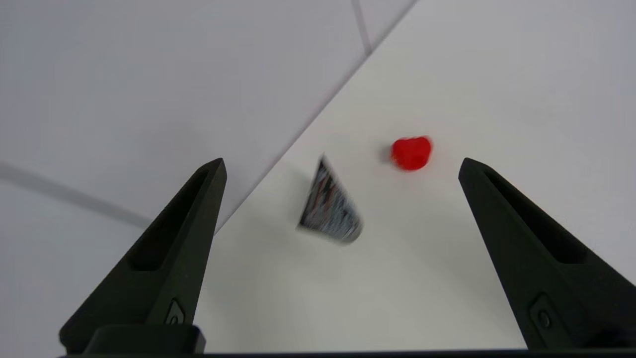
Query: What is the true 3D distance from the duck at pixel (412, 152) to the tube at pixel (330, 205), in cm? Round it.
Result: 14 centimetres
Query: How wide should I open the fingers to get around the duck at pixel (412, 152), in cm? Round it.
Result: 5 centimetres
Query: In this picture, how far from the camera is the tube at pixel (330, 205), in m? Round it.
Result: 0.33 metres
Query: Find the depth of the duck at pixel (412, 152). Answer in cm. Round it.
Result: 40 centimetres
